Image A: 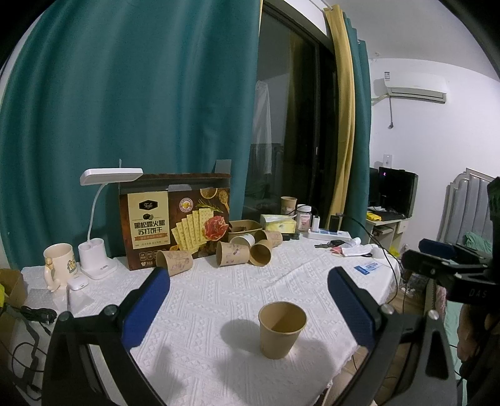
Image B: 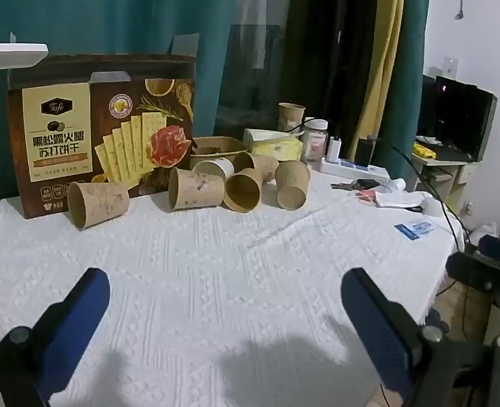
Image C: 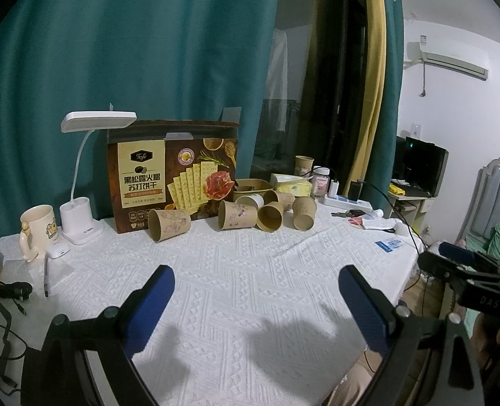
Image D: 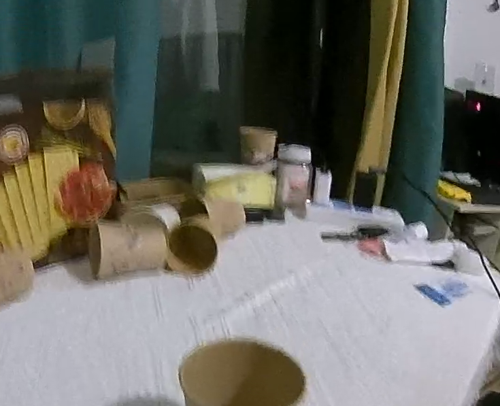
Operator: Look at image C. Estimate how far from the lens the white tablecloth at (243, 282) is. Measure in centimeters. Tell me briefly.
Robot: 36.5 cm or so.
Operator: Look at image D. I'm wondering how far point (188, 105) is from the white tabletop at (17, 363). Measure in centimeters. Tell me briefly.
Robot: Roughly 134.9 cm in a straight line.
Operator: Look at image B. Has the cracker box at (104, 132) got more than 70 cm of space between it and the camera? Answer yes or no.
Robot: no
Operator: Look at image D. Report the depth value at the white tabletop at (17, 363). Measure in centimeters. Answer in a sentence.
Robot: It's about 31.5 cm away.
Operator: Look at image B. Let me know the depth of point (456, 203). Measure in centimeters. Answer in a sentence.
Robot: The camera is 171.3 cm from point (456, 203).
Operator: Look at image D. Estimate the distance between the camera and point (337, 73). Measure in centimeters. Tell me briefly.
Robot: Roughly 131.8 cm from the viewpoint.
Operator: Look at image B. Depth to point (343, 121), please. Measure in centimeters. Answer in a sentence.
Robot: It's 128.4 cm away.
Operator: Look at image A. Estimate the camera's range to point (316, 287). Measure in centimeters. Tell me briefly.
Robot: Maybe 46.0 cm.
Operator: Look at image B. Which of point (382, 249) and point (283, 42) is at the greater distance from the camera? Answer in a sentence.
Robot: It would be point (283, 42).
